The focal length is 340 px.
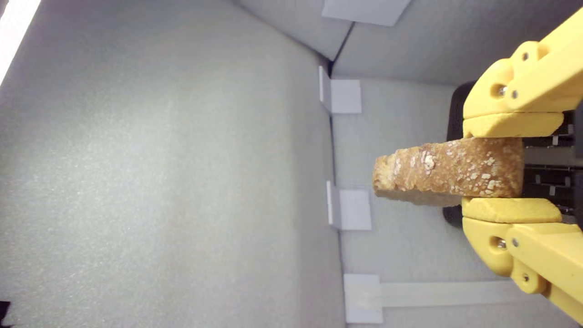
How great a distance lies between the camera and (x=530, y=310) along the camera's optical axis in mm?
606

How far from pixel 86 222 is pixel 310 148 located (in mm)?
378

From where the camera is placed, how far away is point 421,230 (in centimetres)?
65.1

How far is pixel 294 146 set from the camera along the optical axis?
22.30 inches

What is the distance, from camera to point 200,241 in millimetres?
385

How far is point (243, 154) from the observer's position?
0.472 metres

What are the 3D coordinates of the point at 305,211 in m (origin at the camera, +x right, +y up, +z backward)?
(0.038, -0.066, -0.544)

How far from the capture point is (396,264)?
61.9 cm

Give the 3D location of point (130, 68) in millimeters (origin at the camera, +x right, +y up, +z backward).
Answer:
(-171, 116, -383)

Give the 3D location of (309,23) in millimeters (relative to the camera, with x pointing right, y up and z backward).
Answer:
(48, 265, -612)

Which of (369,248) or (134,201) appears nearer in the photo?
(134,201)

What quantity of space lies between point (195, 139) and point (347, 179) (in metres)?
0.361

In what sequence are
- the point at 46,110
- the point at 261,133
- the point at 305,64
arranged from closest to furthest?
1. the point at 46,110
2. the point at 261,133
3. the point at 305,64

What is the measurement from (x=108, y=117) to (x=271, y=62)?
11.91 inches

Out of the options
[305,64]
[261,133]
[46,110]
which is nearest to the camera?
[46,110]

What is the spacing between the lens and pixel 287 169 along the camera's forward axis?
1.751 ft

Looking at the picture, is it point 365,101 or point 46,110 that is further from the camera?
point 365,101

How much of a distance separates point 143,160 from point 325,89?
45.2cm

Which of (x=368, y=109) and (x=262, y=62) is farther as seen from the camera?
(x=368, y=109)

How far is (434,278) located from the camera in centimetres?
61.5

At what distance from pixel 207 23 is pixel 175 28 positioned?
0.062 meters

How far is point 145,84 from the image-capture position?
1.281 ft

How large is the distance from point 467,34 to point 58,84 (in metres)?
0.651
